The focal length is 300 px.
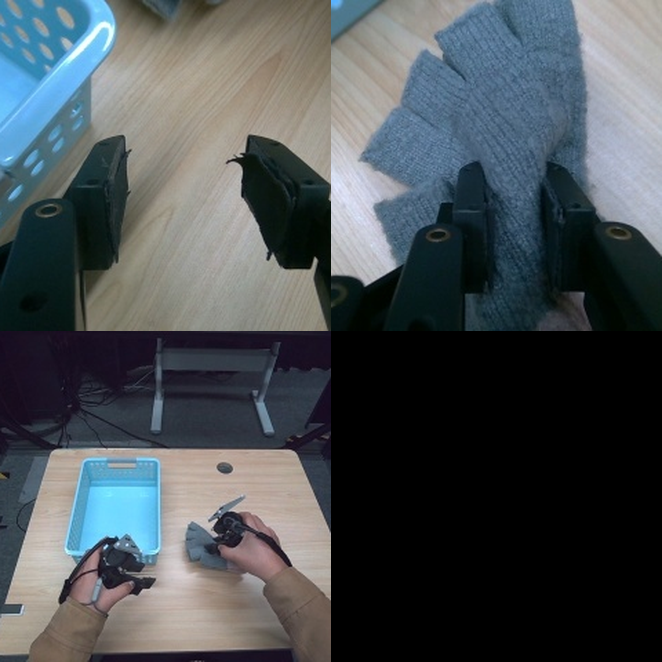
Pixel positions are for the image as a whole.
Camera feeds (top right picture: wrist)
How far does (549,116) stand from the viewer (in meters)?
0.10

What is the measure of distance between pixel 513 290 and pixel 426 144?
0.239 feet

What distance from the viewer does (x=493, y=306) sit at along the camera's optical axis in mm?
92

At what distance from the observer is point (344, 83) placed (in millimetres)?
159

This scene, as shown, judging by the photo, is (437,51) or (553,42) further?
(437,51)

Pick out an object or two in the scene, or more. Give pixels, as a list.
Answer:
- grey knitted glove (498, 117)

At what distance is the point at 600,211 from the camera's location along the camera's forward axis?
14.5 cm

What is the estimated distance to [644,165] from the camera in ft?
0.49

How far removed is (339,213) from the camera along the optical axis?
0.15m

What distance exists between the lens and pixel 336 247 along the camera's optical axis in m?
0.14

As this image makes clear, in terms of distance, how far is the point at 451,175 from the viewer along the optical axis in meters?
0.13

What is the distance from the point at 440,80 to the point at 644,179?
10.8 centimetres

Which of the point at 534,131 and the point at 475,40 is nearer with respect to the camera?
the point at 534,131

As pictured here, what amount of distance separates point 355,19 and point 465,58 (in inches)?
3.24

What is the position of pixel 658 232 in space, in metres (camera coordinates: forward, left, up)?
(0.143, -0.076, -0.032)

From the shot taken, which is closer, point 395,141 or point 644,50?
point 395,141

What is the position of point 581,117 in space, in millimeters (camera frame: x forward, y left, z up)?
(128, -36, 20)

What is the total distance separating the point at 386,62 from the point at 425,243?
128mm
